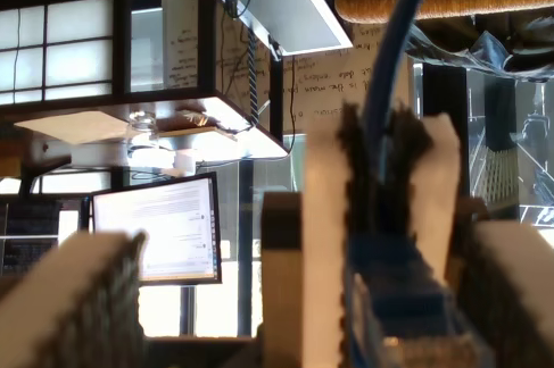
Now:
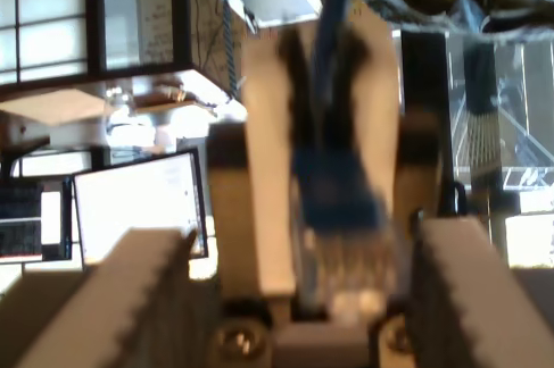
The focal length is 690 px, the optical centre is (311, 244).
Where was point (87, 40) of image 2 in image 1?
[112, 62]
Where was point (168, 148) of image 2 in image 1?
[188, 171]
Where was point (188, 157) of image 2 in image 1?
[206, 182]
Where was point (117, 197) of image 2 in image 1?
[134, 217]
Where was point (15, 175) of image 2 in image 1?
[35, 192]
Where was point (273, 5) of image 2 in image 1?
[297, 35]
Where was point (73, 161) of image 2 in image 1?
[92, 181]
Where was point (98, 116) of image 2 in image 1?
[120, 138]
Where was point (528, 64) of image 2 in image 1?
[548, 101]
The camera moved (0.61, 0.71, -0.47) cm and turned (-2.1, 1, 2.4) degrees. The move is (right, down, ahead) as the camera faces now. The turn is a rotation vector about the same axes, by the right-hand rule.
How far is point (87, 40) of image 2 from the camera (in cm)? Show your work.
Same point in image 1: (112, 62)
Lens distortion: small
With the camera's turn undone = (112, 62) rotated by (2.1, -1, -2.4) degrees = (89, 43)
Disparity in y = 43 − 40 = 3 px, too small to triangulate
Depth ≈ 244.7 cm
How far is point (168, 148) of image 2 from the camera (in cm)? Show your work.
Same point in image 1: (188, 171)
Lens distortion: small
With the camera's turn undone = (188, 171) rotated by (2.1, -1, -2.4) degrees = (171, 151)
Disparity in x = 171 − 168 = 3 px, too small to triangulate
Depth ≈ 222.9 cm
